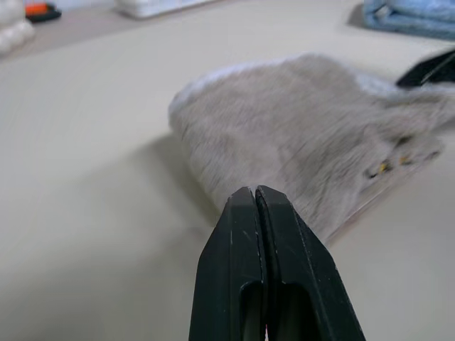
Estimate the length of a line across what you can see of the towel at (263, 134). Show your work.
Physical span ≈ 14.6 cm
Endpoints: (169, 112), (414, 170)
Span in the image = sqrt((414 - 169)^2 + (170 - 112)^2) = 252 px
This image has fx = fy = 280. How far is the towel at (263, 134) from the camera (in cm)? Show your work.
Distance = focal length * physical span / span in the image = 280 * 14.6 / 252 = 16.2 cm
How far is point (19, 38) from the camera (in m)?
0.372
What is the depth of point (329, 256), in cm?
6.5
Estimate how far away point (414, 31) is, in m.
0.371
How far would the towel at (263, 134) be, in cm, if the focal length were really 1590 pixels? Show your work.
Distance = focal length * physical span / span in the image = 1590 * 14.6 / 252 = 92.1 cm
